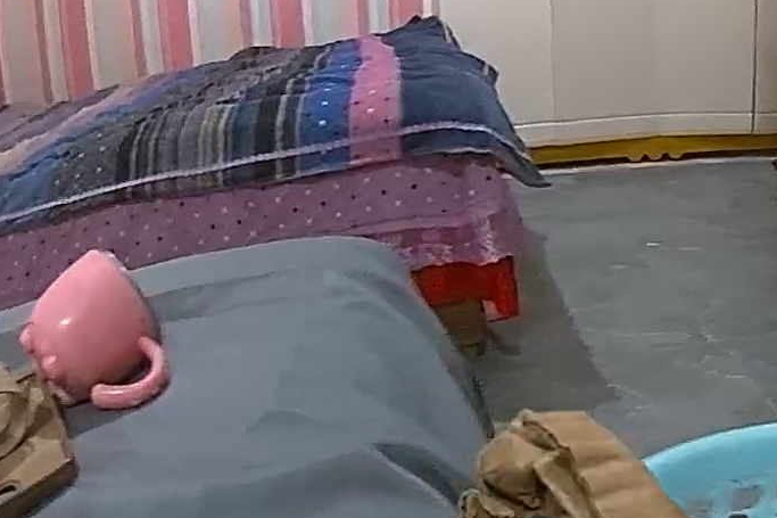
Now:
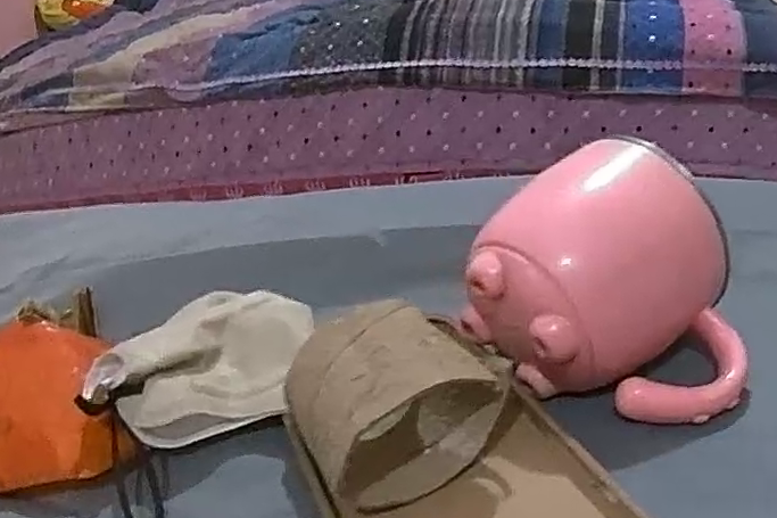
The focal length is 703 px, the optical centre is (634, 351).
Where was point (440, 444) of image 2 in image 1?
[8, 432]
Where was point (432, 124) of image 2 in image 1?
[161, 230]
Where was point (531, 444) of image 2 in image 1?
[50, 426]
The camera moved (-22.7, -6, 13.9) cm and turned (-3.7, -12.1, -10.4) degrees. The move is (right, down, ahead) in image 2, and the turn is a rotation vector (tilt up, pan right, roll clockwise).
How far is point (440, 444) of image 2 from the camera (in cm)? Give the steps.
Same point in image 1: (8, 432)
Lens distortion: too large to triangulate
Estimated depth ≈ 19.8 cm
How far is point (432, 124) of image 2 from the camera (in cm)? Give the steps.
Same point in image 1: (161, 230)
Lens distortion: too large to triangulate
Estimated depth ≈ 94.2 cm
